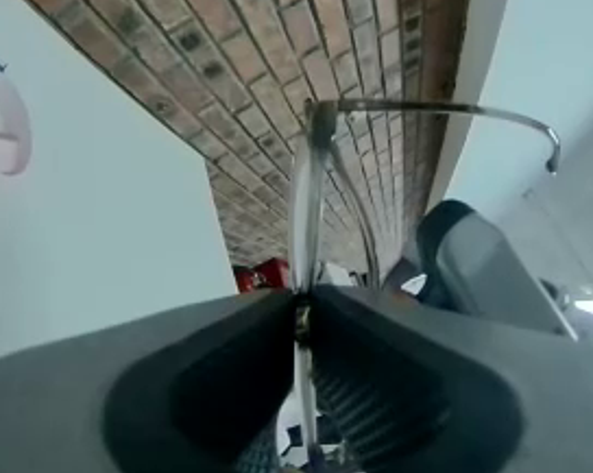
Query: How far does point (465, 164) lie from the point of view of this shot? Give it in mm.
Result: About 1129 mm.
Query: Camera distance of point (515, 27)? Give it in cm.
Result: Point (515, 27) sits about 48.0 cm away.
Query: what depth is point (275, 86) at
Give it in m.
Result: That's 0.624 m.
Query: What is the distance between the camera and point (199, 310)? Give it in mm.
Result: It's 96 mm away.
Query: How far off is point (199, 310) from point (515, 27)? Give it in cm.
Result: Close to 72.8 cm.
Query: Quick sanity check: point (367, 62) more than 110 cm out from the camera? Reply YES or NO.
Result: NO
